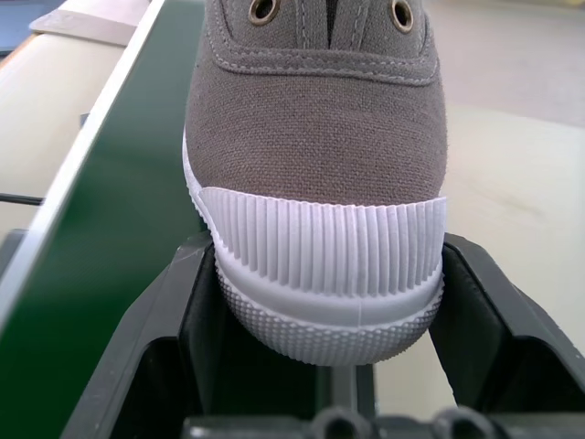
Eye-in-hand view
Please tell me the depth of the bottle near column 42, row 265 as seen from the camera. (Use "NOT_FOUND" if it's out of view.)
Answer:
NOT_FOUND
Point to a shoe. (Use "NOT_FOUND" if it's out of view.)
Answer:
column 315, row 138
